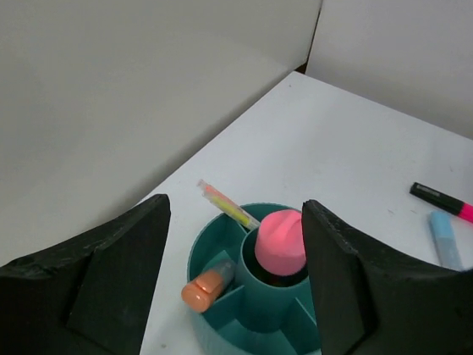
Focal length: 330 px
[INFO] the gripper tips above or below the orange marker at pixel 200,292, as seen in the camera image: Above
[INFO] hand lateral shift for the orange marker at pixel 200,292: Left 3 centimeters
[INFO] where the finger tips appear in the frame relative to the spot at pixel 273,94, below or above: Below
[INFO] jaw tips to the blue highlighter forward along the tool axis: 16 centimeters
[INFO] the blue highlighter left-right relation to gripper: Right
